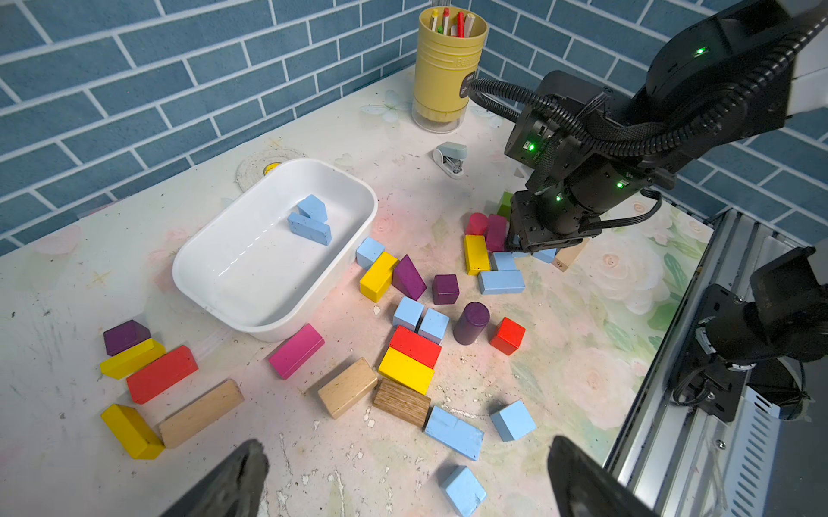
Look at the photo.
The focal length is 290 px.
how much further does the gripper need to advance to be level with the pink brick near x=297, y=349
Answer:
Roughly 8.0 inches.
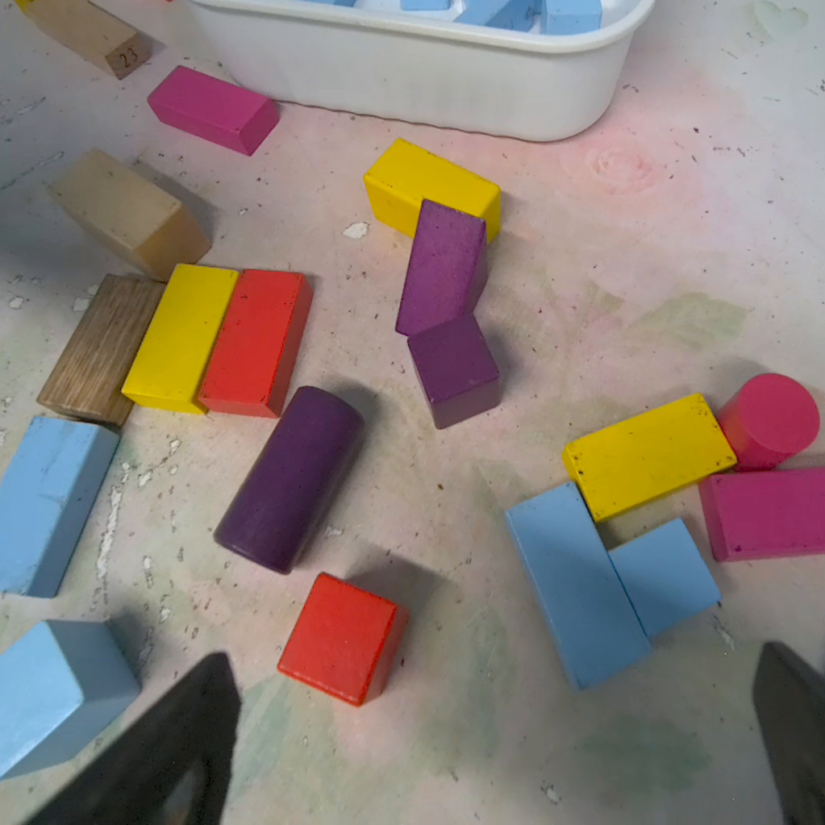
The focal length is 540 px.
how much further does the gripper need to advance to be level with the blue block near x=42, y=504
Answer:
Roughly 3.8 inches.
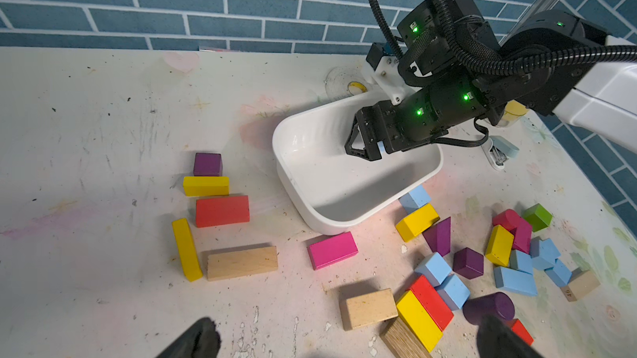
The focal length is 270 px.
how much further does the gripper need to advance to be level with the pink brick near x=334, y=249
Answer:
Roughly 7.7 inches.
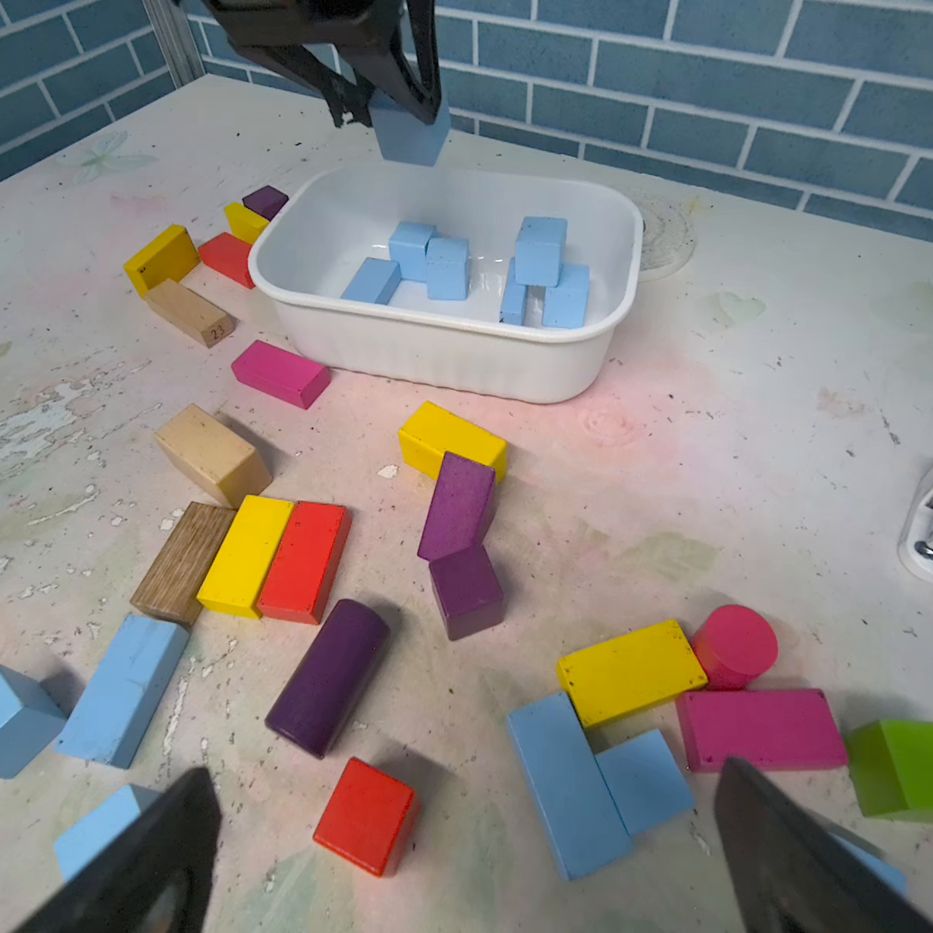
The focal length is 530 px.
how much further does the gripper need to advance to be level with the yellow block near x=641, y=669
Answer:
Roughly 4.5 inches.
